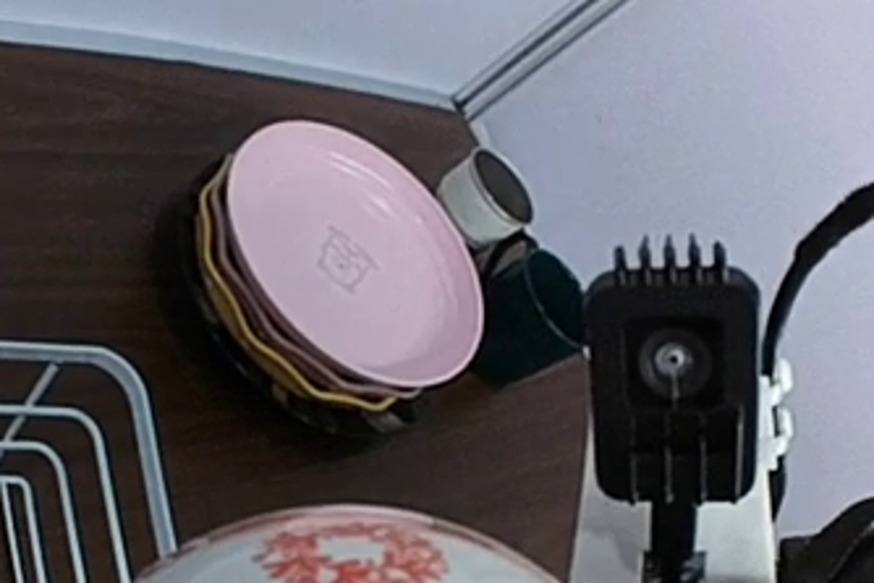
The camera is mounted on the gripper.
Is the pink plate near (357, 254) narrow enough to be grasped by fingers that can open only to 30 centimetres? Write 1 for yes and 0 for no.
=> 1
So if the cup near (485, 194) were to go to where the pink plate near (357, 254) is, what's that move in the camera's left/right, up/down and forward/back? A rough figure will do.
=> left 11 centimetres, then down 7 centimetres, then back 10 centimetres
